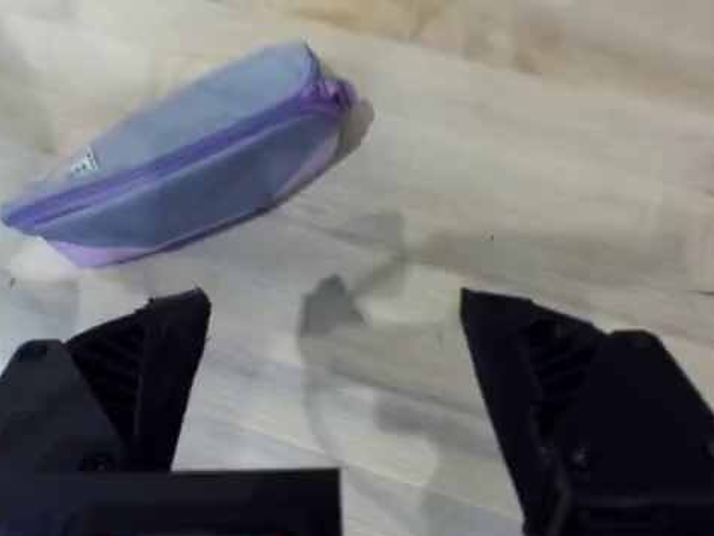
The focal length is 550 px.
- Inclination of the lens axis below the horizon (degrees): 85 deg
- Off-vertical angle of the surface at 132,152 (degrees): 64 deg
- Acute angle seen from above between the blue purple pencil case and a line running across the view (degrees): 30 deg
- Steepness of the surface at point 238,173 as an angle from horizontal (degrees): 70 deg
